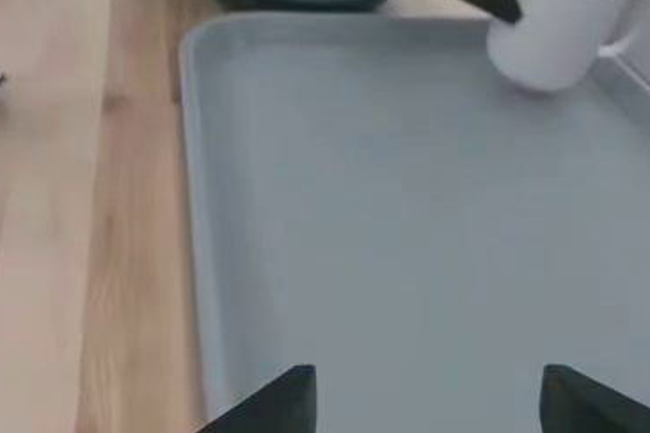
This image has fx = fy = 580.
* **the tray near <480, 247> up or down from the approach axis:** down
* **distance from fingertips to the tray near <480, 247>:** 23.2 centimetres
